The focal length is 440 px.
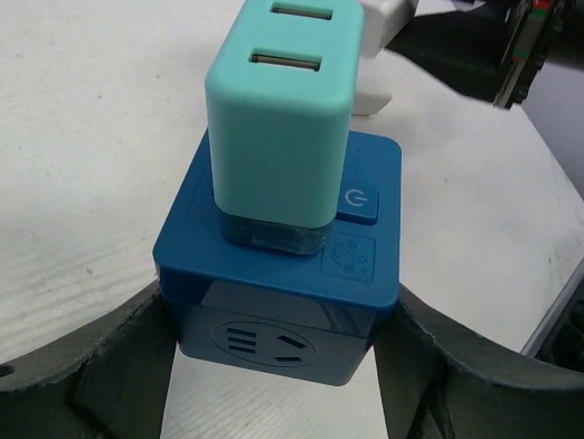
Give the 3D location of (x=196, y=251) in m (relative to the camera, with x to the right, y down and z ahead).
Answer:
(-0.022, 0.007, 0.102)

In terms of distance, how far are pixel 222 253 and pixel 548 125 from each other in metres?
0.716

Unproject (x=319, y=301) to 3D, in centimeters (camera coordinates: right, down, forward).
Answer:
(0.6, 1.9, 10.0)

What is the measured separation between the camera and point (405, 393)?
10.3cm

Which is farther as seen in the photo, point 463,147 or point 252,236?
point 463,147

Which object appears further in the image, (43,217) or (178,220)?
(43,217)

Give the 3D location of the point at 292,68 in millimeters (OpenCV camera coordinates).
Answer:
(0, -26, 74)

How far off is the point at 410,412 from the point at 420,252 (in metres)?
0.269

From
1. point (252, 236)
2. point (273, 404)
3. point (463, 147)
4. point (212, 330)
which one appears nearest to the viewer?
point (252, 236)

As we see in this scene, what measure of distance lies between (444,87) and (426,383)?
0.494 m

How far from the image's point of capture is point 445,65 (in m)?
0.235

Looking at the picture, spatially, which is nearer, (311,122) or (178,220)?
(311,122)

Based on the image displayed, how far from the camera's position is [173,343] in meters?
0.137

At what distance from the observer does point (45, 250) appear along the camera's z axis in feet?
0.670

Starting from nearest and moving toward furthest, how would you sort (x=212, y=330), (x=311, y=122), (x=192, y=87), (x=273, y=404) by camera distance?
(x=311, y=122) → (x=212, y=330) → (x=273, y=404) → (x=192, y=87)

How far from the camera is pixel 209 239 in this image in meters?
0.104

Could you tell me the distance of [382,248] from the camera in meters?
0.107

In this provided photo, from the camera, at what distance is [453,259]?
1.238 ft

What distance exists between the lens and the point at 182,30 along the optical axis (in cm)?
31.2

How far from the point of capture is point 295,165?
80 mm

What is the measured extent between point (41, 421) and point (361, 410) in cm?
22.7

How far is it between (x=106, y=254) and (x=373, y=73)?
0.873 ft

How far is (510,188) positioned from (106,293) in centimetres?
45.3
